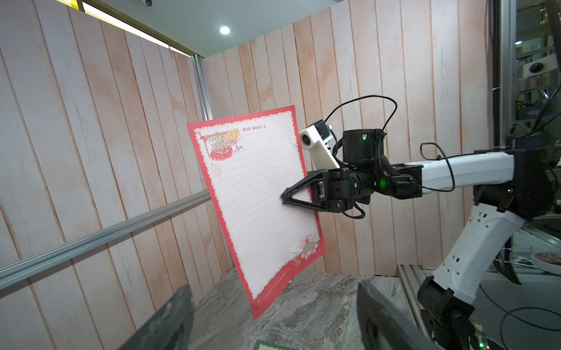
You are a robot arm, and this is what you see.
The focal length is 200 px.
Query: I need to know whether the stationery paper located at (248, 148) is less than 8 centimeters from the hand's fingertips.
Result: no
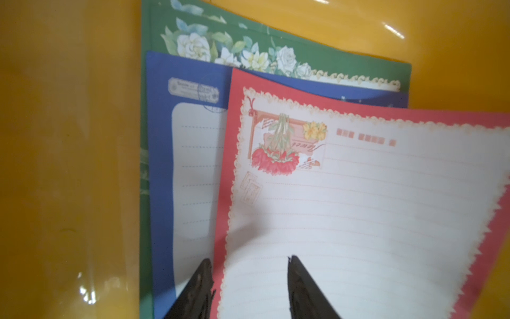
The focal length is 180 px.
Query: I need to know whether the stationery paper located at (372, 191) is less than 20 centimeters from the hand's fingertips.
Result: yes
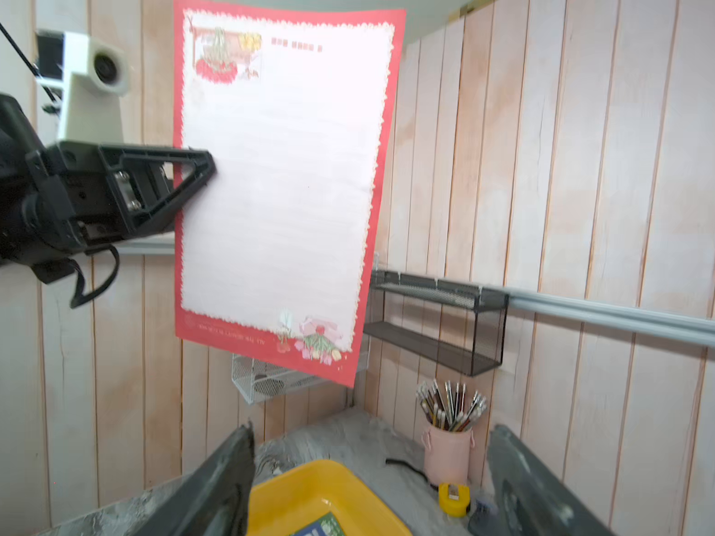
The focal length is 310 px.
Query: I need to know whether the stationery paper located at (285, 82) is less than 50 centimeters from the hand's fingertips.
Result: yes
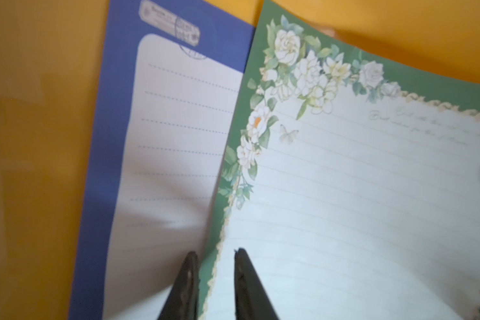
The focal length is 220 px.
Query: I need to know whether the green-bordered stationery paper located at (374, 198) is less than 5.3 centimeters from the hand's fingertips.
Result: no
